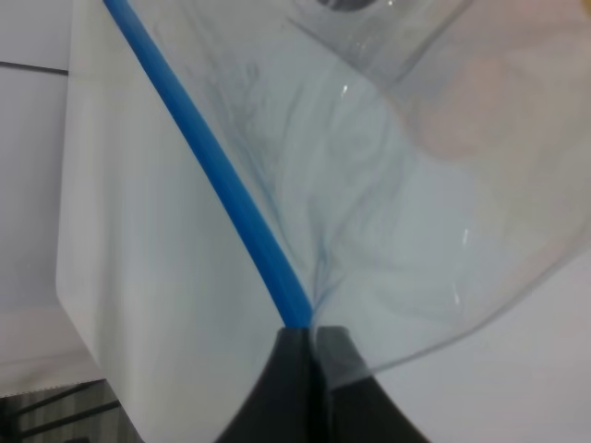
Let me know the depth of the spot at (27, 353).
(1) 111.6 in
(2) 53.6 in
2
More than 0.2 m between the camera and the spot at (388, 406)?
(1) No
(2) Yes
1
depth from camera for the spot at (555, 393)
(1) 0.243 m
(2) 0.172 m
1
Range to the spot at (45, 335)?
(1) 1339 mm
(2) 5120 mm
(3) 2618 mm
1
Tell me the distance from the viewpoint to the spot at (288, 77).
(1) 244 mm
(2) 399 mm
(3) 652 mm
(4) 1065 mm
2
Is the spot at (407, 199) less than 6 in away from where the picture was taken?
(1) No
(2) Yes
1
